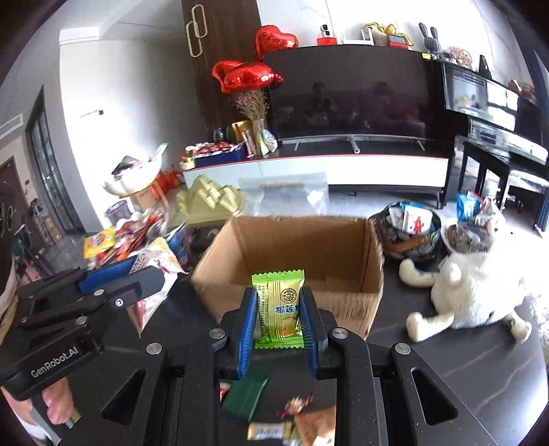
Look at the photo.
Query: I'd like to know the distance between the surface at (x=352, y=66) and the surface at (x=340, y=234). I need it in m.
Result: About 1.413 meters, straight-line.
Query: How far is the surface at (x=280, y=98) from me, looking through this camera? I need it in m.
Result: Estimated at 1.298 meters.
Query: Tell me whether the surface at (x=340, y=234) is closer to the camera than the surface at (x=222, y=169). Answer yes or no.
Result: Yes.
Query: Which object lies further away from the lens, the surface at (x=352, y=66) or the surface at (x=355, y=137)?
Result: The surface at (x=355, y=137) is farther.
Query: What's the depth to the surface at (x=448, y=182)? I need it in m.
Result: 1.080 meters.
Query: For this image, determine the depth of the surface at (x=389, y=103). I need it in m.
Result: It's 1.139 meters away.
